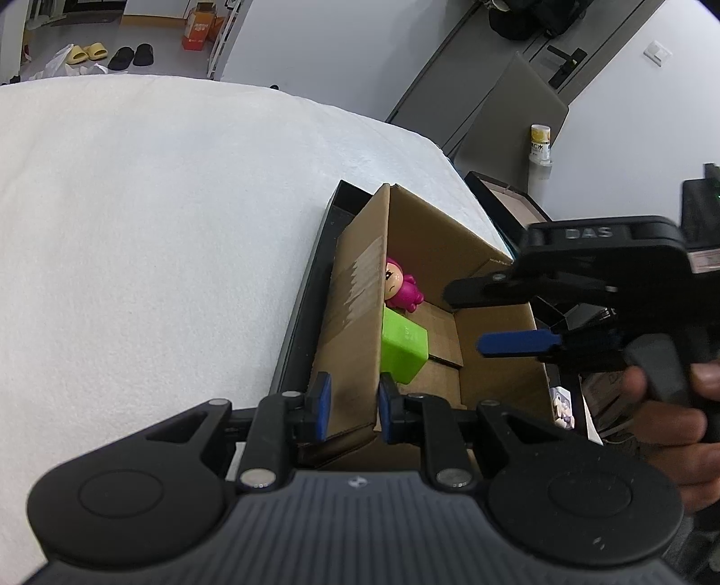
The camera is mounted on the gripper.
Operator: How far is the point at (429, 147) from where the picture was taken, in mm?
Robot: 660
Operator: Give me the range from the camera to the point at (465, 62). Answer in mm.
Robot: 1164
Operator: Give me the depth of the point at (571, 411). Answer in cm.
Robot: 37.4
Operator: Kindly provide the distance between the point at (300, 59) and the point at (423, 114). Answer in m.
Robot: 0.626
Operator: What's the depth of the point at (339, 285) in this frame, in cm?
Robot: 22.7
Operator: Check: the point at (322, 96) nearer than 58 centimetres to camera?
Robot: no
